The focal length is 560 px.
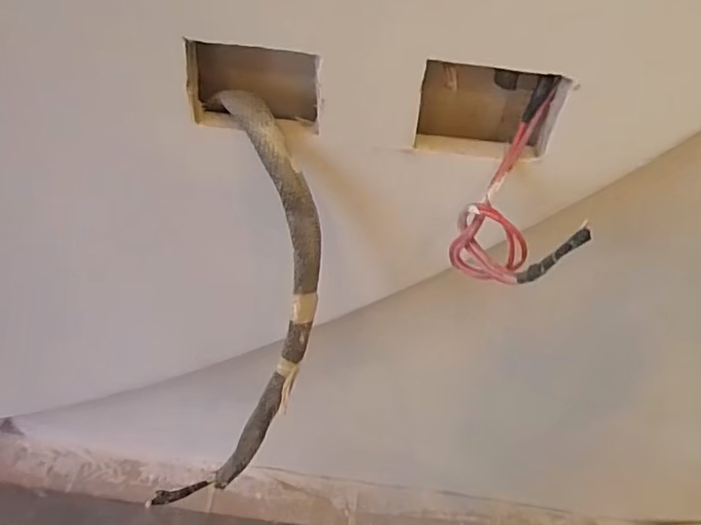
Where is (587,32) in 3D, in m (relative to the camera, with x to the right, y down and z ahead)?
(0.198, -0.194, 0.487)

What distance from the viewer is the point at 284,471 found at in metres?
0.832

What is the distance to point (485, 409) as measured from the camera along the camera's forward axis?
64.9cm

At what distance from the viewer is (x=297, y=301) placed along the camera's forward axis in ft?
1.189

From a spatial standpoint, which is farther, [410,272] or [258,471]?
[258,471]

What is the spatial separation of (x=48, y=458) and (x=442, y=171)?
74.2cm

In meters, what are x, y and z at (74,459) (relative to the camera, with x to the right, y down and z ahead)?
(-0.409, 0.294, 0.799)

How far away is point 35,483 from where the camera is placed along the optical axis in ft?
2.518

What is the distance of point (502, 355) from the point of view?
584 millimetres

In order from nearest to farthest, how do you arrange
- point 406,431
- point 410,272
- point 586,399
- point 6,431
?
1. point 410,272
2. point 586,399
3. point 406,431
4. point 6,431

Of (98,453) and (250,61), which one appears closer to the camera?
(250,61)

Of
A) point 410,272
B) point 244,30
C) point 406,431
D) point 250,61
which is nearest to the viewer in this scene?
point 250,61

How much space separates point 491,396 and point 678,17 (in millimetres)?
396

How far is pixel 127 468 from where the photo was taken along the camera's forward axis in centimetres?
80.3

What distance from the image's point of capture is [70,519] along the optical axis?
0.746 meters

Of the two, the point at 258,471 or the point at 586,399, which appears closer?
the point at 586,399

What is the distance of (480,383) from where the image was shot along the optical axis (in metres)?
0.623

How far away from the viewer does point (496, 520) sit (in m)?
0.813

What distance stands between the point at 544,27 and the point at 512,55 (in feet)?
0.110

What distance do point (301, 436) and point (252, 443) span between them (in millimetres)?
492

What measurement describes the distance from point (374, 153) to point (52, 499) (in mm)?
706

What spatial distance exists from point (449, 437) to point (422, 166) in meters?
0.414

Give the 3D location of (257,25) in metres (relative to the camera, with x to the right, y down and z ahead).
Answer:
(-0.066, -0.167, 0.390)
